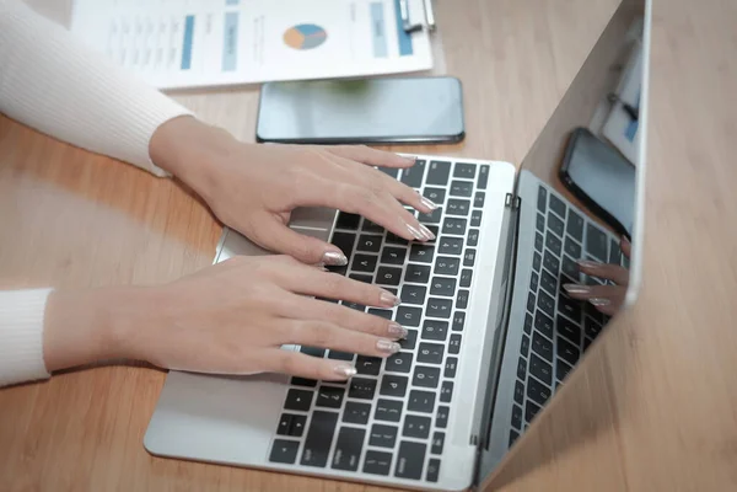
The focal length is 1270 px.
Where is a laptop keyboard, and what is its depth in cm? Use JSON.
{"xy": [426, 357], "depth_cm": 90.7}
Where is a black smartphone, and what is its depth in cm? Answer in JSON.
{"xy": [361, 111], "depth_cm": 105.5}
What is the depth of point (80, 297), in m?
0.94
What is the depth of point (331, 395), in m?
0.89
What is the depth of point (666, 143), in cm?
106.9
